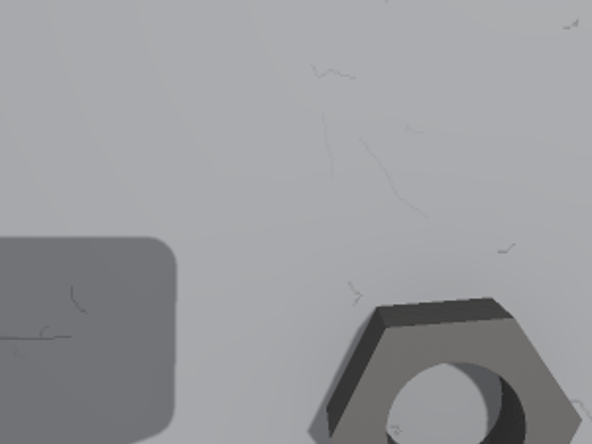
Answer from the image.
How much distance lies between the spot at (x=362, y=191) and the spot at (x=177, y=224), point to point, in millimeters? 36 mm.
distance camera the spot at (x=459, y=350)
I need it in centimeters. 17.3 cm.
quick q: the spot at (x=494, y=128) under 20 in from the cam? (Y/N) Y.
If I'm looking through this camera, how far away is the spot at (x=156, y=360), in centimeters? 19.4 cm.
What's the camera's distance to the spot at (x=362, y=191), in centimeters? 19.1 cm.
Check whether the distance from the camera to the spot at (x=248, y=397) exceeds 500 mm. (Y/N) N.
